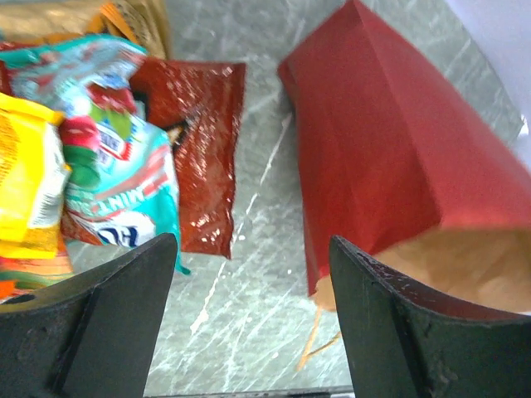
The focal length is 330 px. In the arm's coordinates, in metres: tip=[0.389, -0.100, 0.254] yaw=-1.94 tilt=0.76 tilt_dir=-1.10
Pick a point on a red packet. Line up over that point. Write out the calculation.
Red packet: at (195, 149)
Where the gripper would land: (176, 176)
Error right in the image: about 0.015 m
Error up in the image: about 0.022 m
Image right, in the arm's axes = (cos(yaw), sin(yaw)) = (cos(-1.94), sin(-1.94)) = (-0.361, -0.933)
Image up, in the arm's axes = (-sin(yaw), cos(yaw)) = (0.933, -0.361)
Move = error right * image right + error up * image up = 0.015 * (-0.361, -0.933) + 0.022 * (0.933, -0.361) = (0.015, -0.022) m
Target = tip + move = (0.389, -0.100) + (0.015, -0.022) = (0.404, -0.122) m
Length of the move = sqrt(0.015^2 + (-0.022)^2) = 0.027 m
Lined up already (within 0.02 m)? 0.027 >= 0.02, so no
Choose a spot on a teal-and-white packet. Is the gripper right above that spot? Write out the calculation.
Teal-and-white packet: at (117, 177)
Where the gripper would land: (176, 176)
Error right in the image: about -0.048 m
Error up in the image: about 0.014 m
Image right, in the arm's axes = (cos(yaw), sin(yaw)) = (cos(-1.94), sin(-1.94)) = (-0.361, -0.933)
Image up, in the arm's axes = (-sin(yaw), cos(yaw)) = (0.933, -0.361)
Move = error right * image right + error up * image up = -0.048 * (-0.361, -0.933) + 0.014 * (0.933, -0.361) = (0.030, 0.040) m
Target = tip + move = (0.389, -0.100) + (0.030, 0.040) = (0.419, -0.060) m
Length of the move = sqrt(0.030^2 + 0.040^2) = 0.050 m
Lined up (within 0.02 m)? 0.050 >= 0.02, so no
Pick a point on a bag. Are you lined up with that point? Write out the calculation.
Bag: at (390, 149)
Where the gripper would land: (176, 176)
Error right in the image: about 0.129 m
Error up in the image: about 0.024 m
Image right, in the arm's axes = (cos(yaw), sin(yaw)) = (cos(-1.94), sin(-1.94)) = (-0.361, -0.933)
Image up, in the arm's axes = (-sin(yaw), cos(yaw)) = (0.933, -0.361)
Move = error right * image right + error up * image up = 0.129 * (-0.361, -0.933) + 0.024 * (0.933, -0.361) = (-0.024, -0.129) m
Target = tip + move = (0.389, -0.100) + (-0.024, -0.129) = (0.365, -0.229) m
Length of the move = sqrt((-0.024)^2 + (-0.129)^2) = 0.131 m
Lined up (within 0.02 m)? 0.131 >= 0.02, so no
